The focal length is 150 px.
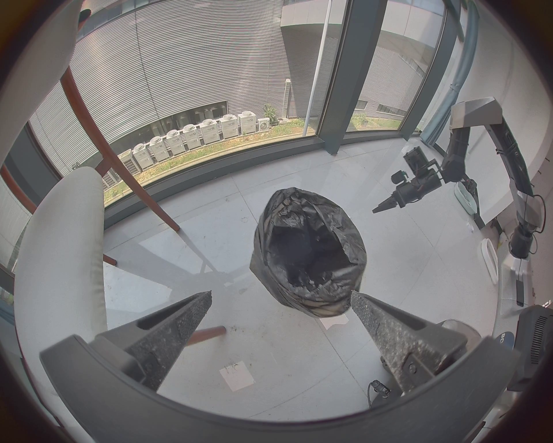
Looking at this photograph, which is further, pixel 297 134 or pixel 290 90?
pixel 297 134

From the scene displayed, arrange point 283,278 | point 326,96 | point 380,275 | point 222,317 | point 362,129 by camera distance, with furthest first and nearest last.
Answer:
point 362,129
point 326,96
point 380,275
point 222,317
point 283,278

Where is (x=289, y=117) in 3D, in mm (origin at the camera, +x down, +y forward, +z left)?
(-560, 703, -72)

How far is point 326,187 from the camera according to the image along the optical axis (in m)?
0.733

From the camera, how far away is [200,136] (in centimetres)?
56.1

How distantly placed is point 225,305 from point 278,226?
0.331 metres

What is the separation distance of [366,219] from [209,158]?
81.5cm

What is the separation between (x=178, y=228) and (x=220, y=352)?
0.468m

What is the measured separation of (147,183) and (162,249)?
1.128ft

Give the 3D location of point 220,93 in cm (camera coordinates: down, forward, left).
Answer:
(-51.5, 46.2, 22.0)

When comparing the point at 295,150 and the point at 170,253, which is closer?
the point at 170,253

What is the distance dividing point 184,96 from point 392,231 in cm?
108.2

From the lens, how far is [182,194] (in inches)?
24.77

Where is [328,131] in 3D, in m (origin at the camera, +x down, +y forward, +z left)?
(-0.562, 0.814, -0.326)

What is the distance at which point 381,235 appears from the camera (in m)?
0.611

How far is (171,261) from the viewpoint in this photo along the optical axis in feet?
1.565

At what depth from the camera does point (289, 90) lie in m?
0.576

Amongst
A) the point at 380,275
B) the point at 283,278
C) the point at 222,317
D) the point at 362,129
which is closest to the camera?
the point at 283,278

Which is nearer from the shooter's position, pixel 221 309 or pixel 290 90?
pixel 221 309

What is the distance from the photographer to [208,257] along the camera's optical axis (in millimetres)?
503

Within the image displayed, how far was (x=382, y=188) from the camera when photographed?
30.97 inches

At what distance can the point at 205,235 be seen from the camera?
0.544 metres

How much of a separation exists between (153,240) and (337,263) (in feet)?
2.172
